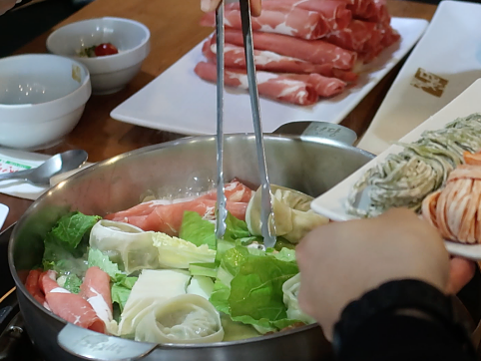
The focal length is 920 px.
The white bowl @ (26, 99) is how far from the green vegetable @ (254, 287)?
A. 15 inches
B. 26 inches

A

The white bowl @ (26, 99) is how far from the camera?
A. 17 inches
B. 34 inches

B

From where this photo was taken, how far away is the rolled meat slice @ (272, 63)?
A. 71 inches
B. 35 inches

B

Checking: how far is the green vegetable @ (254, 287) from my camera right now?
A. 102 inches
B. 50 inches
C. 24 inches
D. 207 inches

C

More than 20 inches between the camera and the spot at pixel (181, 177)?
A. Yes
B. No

A

